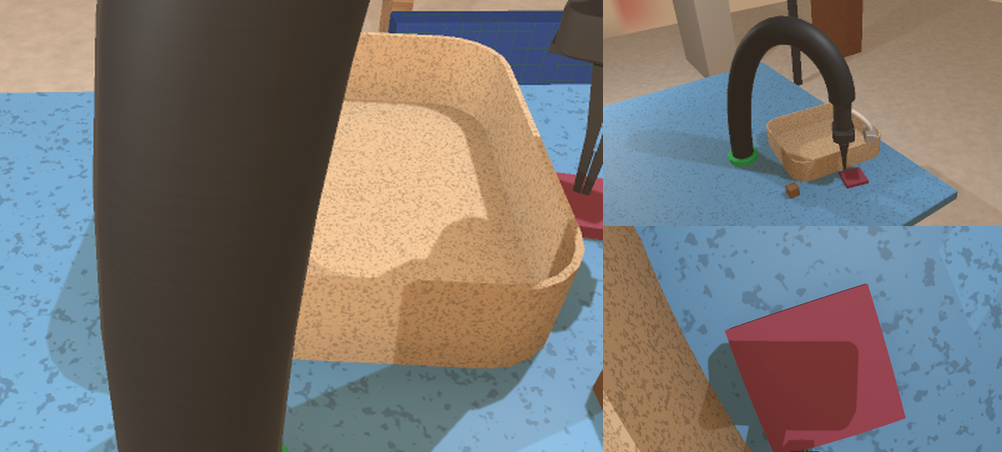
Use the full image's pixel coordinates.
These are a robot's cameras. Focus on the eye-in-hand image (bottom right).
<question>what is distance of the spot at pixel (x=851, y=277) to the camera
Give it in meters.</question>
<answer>0.130 m</answer>
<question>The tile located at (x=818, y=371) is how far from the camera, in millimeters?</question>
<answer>128 mm</answer>
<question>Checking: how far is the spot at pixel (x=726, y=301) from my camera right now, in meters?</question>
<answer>0.135 m</answer>
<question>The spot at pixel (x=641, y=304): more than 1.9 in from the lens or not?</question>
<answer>yes</answer>
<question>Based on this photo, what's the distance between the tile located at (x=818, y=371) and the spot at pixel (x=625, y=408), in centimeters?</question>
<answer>7.7 cm</answer>
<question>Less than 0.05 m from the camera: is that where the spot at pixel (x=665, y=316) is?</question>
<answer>no</answer>
